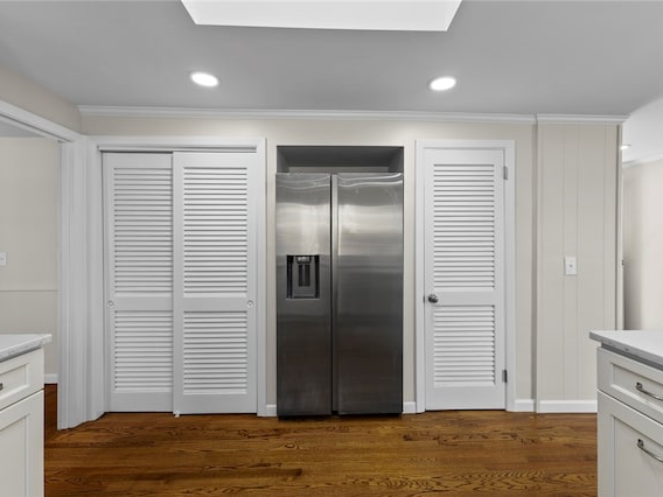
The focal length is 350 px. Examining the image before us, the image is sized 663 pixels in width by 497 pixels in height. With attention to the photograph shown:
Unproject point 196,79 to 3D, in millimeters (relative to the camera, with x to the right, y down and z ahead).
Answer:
(-822, -1032, 2156)

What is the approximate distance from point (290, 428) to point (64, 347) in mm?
1698

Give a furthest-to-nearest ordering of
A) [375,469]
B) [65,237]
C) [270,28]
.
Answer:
[65,237] > [375,469] > [270,28]

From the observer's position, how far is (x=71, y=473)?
205cm

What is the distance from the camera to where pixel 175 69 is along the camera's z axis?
2.03 meters

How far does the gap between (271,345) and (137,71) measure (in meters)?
2.00

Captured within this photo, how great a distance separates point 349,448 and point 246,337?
1.08 metres

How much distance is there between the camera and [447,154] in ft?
8.81

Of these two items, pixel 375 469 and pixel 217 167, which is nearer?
pixel 375 469

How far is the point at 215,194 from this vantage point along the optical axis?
269 centimetres

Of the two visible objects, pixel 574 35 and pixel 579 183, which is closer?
pixel 574 35

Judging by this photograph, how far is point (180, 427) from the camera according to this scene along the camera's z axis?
2.52m

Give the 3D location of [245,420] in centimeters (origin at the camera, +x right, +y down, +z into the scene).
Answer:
(-63, 128, 261)

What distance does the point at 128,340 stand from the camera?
2.75 meters

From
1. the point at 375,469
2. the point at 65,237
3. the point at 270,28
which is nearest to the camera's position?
the point at 270,28

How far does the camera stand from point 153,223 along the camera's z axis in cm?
273

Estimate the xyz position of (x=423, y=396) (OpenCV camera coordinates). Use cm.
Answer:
(71, 114, 266)

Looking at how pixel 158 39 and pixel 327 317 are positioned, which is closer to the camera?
pixel 158 39

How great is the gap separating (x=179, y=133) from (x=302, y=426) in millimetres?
2358

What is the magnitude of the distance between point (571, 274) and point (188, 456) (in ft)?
9.91

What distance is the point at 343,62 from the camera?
6.29ft

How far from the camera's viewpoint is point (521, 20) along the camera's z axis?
152 centimetres

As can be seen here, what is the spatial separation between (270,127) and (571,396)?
10.3ft
